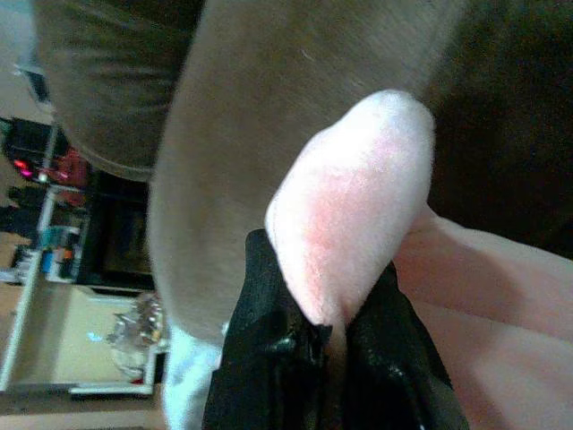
Quick one: depth of the surface at (356, 153)?
0.064 meters

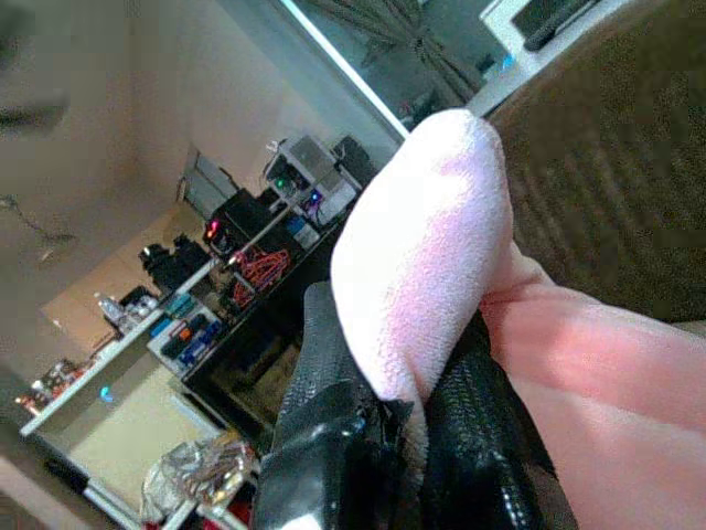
Quick one: depth of the surface at (387, 398)?
0.060 meters

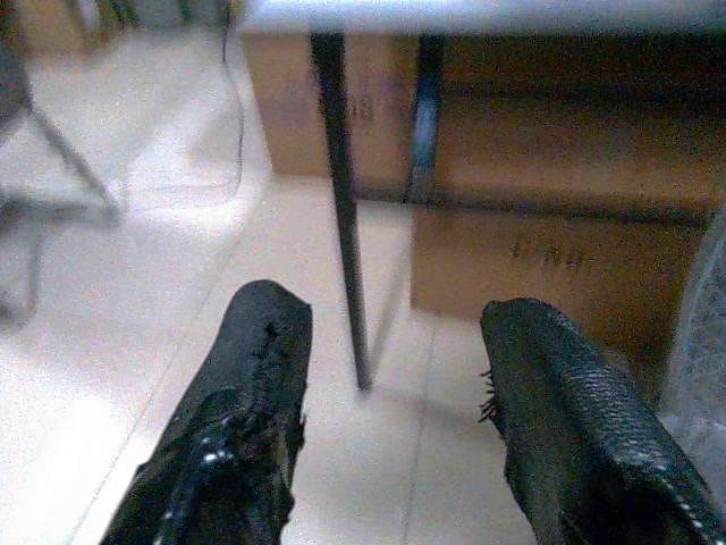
Quick one: depth of the surface at (248, 385)?
0.064 meters

